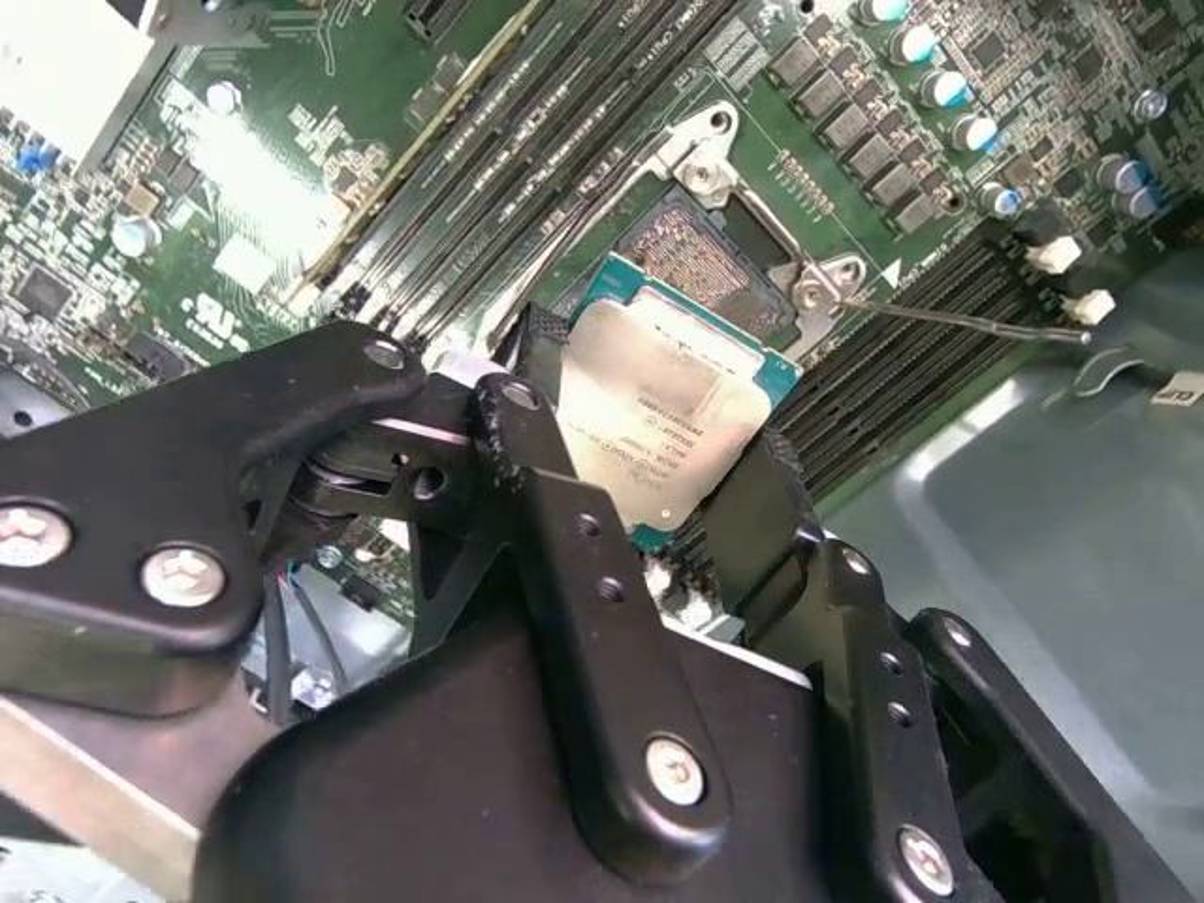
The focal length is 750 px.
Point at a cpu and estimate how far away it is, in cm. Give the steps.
Position in the image: (668, 405)
Edge pixels: (565, 342), (734, 461)
Apparent size = sqrt((734 - 565)^2 + (461 - 342)^2) = 207 px
True size ≈ 4.3 cm
Depth = focal length * true size / apparent size = 750 * 4.3 / 207 = 15.6 cm
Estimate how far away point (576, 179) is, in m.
0.197
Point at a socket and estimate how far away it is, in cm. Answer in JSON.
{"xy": [712, 256], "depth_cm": 20.6}
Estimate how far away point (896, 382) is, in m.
0.229
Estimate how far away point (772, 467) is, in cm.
14.4
